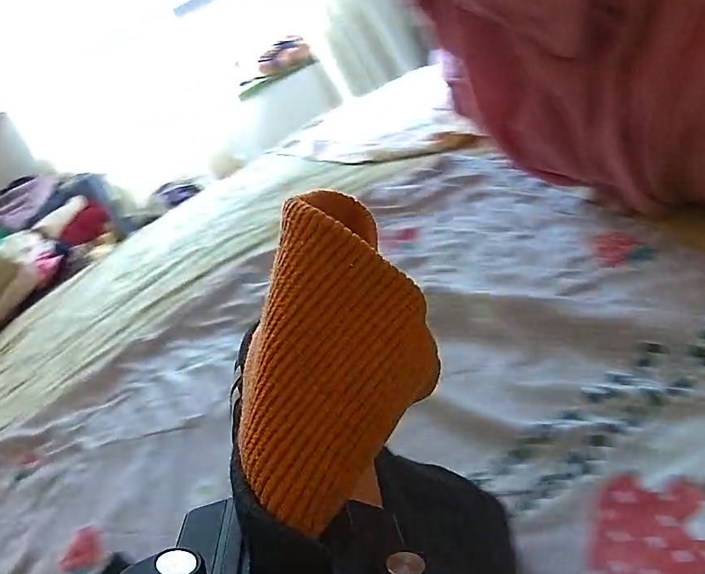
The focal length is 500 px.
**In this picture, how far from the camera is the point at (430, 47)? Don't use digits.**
two hundred seventy-nine centimetres

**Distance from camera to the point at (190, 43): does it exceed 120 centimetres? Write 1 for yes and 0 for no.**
1

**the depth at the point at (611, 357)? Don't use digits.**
thirty centimetres

